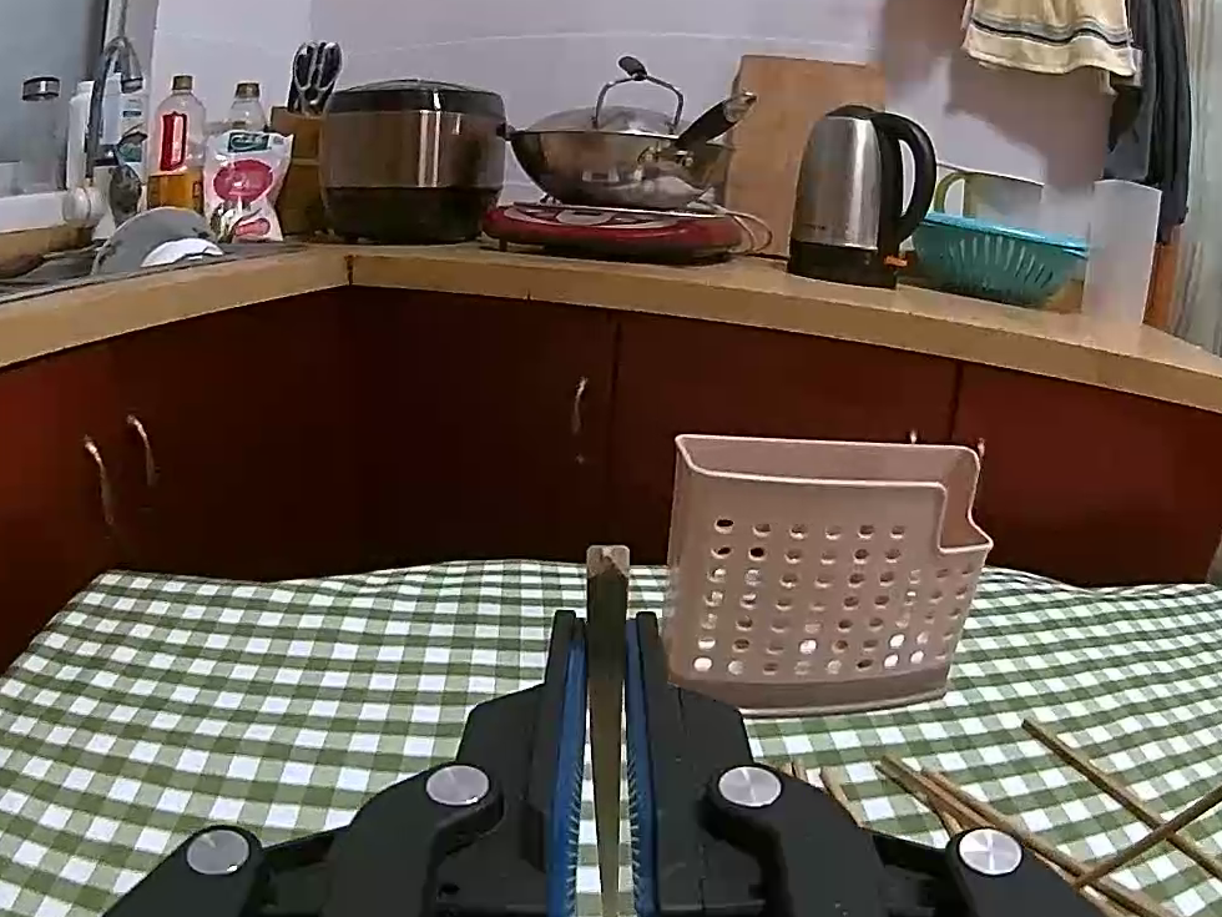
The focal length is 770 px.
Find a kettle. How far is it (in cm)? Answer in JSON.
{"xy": [852, 218], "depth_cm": 90.3}
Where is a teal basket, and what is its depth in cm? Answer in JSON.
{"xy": [969, 258], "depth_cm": 95.4}
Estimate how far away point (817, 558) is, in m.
0.383
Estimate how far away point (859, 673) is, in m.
0.411
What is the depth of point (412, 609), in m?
0.495
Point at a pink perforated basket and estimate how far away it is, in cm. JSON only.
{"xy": [824, 568], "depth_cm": 38.5}
